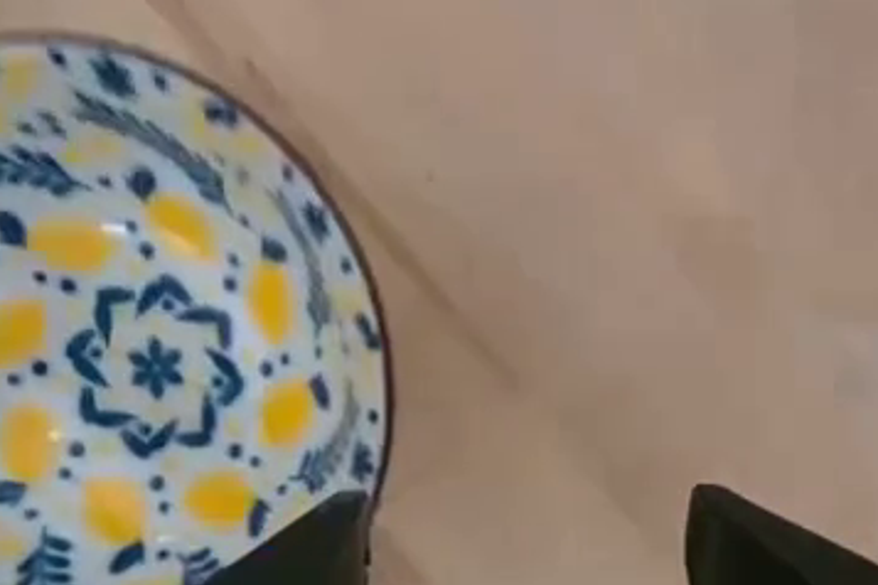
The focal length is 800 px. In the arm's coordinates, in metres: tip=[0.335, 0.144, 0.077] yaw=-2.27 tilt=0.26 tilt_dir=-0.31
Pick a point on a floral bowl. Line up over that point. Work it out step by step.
Floral bowl: pixel (60, 355)
Going straight down, the gripper lands at: (523, 431)
Error right in the picture ≈ -0.107 m
Error up in the picture ≈ 0.017 m
Picture right, in the arm's axes = (cos(yaw), sin(yaw)) = (cos(-2.27), sin(-2.27)) = (-0.644, -0.765)
Picture up, in the arm's axes = (-sin(yaw), cos(yaw)) = (0.765, -0.644)
Move = error right × picture right + error up × picture up = -0.107 × (-0.644, -0.765) + 0.017 × (0.765, -0.644) = (0.082, 0.071) m
Target = tip + move = (0.335, 0.144) + (0.082, 0.071) = (0.417, 0.215) m
Length of the move = √(0.082² + 0.071²) = 0.108 m
Lined up before the move (within 0.02 m)? 0.108 ≥ 0.02, so no
